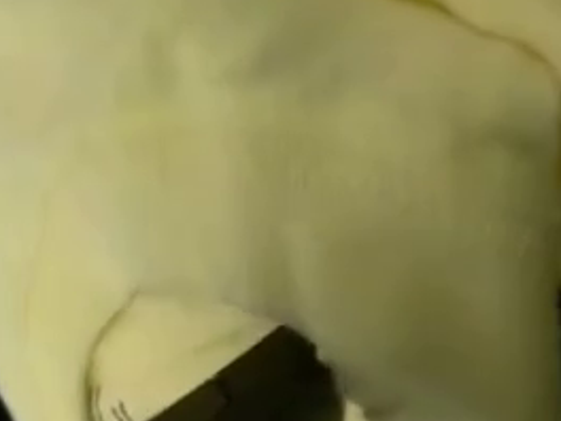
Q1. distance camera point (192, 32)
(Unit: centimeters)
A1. 9.6cm

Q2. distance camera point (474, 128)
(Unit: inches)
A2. 3.2in

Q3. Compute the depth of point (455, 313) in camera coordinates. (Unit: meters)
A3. 0.086m

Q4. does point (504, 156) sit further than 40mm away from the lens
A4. yes

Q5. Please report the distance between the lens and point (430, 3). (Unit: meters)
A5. 0.090m

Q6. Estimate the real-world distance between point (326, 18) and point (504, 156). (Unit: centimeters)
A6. 3.0cm

